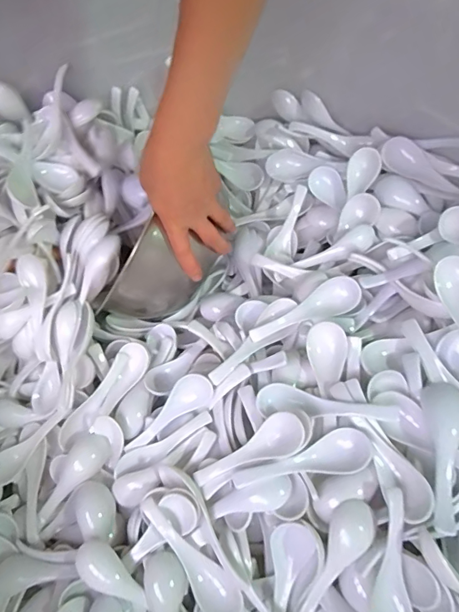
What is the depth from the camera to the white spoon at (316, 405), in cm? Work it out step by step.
Edge pixels: (256, 401), (397, 408)
Actual size across the line of sight ≈ 12.6 cm
Apparent size = √((397 − 256)² + (408 − 401)²) = 141 px
Focal length ≈ 440 px
Distance = focal length × actual size ÷ apparent size = 440 × 12.6 ÷ 141 = 39.3 cm
